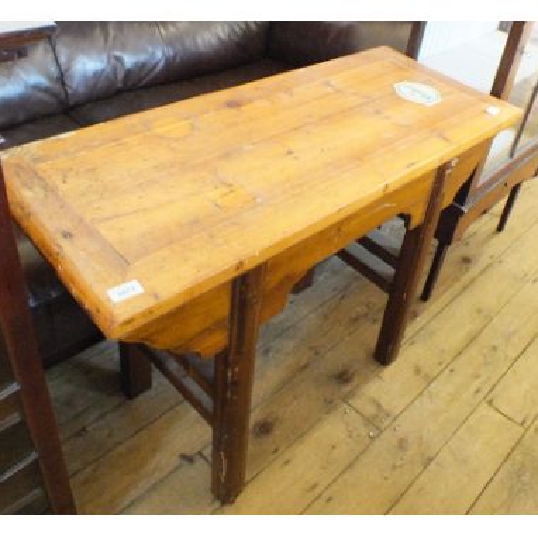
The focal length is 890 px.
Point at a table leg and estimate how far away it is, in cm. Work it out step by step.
Location: (237, 389)
Edge pixels: (223, 502), (251, 271)
Apparent size = sqrt((251 - 223)^2 + (502 - 271)^2) = 233 px
True size: about 52.3 cm
Distance from the camera = focal length * true size / apparent size = 890 * 52.3 / 233 = 199.8 cm
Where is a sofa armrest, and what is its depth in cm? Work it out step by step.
Location: (338, 40)
Edge pixels: (268, 44), (420, 34)
Apparent size = sqrt((420 - 268)^2 + (44 - 34)^2) = 152 px
True size: about 51.5 cm
Distance from the camera = focal length * true size / apparent size = 890 * 51.5 / 152 = 301.5 cm
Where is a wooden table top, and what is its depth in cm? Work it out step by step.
Location: (231, 179)
Edge pixels: (37, 242), (514, 107)
Apparent size = sqrt((514 - 37)^2 + (242 - 107)^2) = 496 px
True size: about 107.3 cm
Distance from the camera = focal length * true size / apparent size = 890 * 107.3 / 496 = 192.5 cm
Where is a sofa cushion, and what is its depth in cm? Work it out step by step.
Location: (148, 54)
Edge pixels: (61, 62), (264, 40)
Apparent size = sqrt((264 - 61)^2 + (62 - 40)^2) = 204 px
True size: about 66.2 cm
Distance from the camera = focal length * true size / apparent size = 890 * 66.2 / 204 = 288.8 cm
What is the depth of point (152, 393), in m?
2.42
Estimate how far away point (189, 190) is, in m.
1.89
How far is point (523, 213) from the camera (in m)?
3.15
